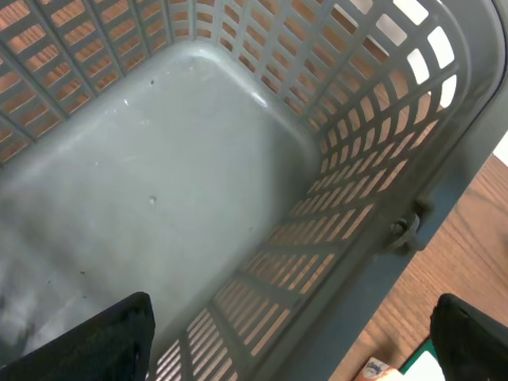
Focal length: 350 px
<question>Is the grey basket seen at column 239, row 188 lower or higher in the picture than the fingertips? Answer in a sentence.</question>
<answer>In the picture, the grey basket seen at column 239, row 188 appears higher than the fingertips.</answer>
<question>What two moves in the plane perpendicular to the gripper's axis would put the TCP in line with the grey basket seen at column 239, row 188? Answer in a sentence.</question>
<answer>It's 5.8 centimetres to the left and 9.6 centimetres down.</answer>
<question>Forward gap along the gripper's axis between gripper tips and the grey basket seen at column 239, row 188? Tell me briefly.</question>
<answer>27.9 centimetres forward.</answer>
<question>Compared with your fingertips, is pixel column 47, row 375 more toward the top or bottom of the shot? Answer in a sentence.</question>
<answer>Pixel column 47, row 375 is closer to the bottom edge than the fingertips.</answer>
